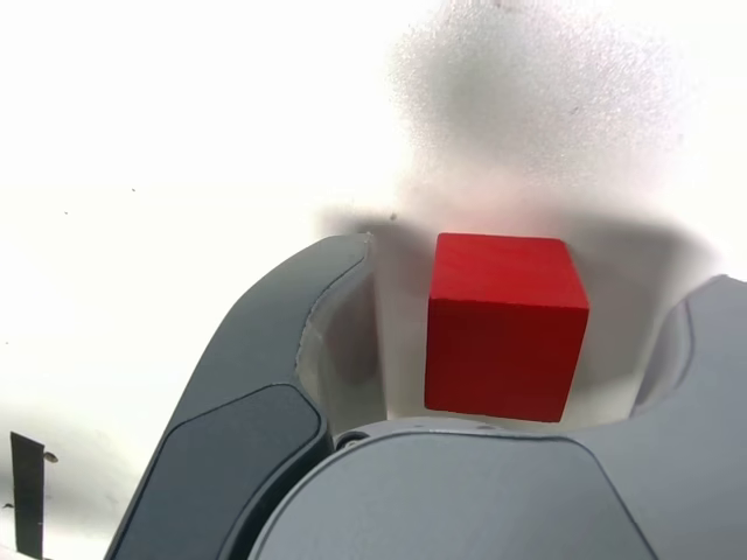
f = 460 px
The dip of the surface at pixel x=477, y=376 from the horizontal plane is 4 deg.
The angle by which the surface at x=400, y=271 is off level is 0 deg.
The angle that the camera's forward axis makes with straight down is 31 deg.
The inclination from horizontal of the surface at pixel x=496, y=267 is 90 deg.
